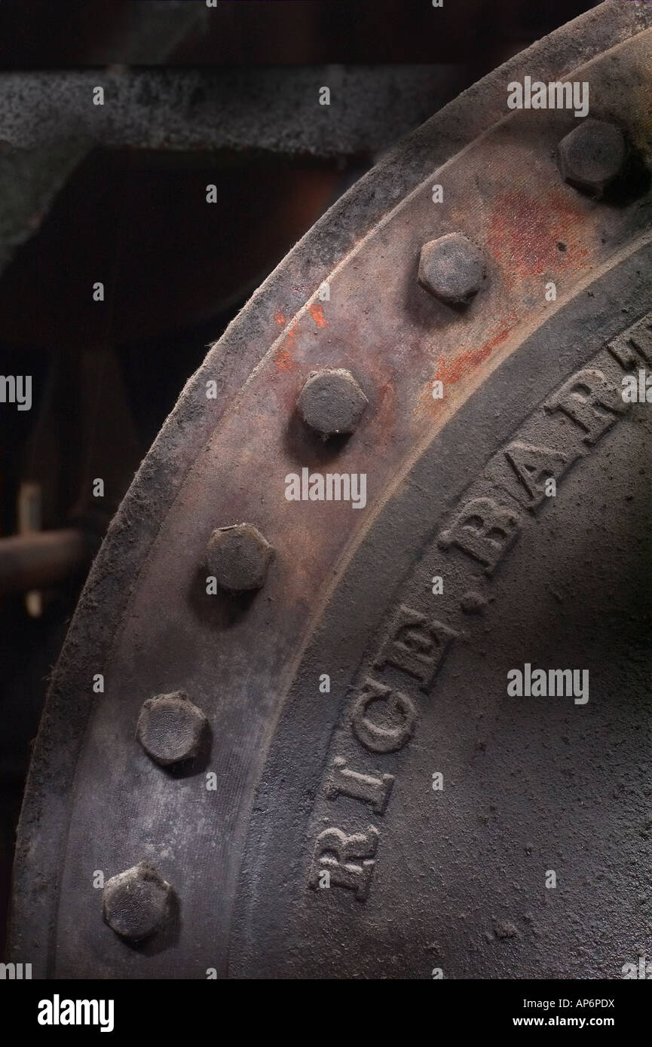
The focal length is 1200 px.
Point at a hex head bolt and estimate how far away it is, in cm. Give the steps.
Pixel: (136, 902)
Endpoints: (125, 938), (148, 862)
Apparent size = sqrt((148 - 125)^2 + (938 - 862)^2) = 79 px
Physical size ≈ 3.6 cm
Distance = focal length * physical size / apparent size = 1200 * 3.6 / 79 = 54.7 cm
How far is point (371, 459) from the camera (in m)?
0.55
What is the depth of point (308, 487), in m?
0.55
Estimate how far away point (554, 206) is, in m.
0.54
